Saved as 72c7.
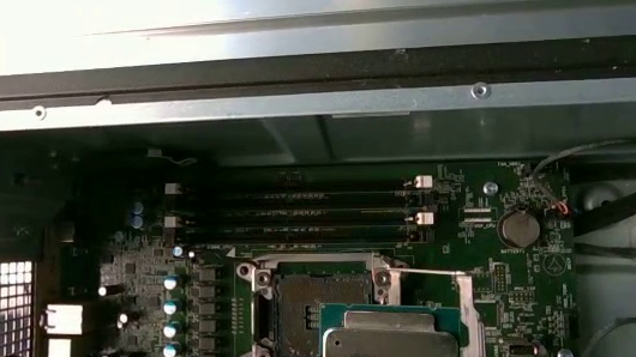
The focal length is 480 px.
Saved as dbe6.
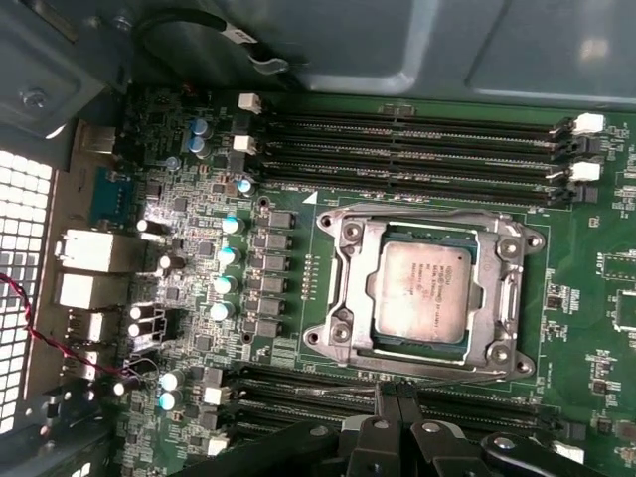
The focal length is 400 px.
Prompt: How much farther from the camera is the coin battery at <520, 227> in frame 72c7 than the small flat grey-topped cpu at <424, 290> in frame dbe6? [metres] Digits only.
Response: 0.092

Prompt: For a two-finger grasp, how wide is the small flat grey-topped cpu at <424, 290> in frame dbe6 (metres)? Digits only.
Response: 0.040

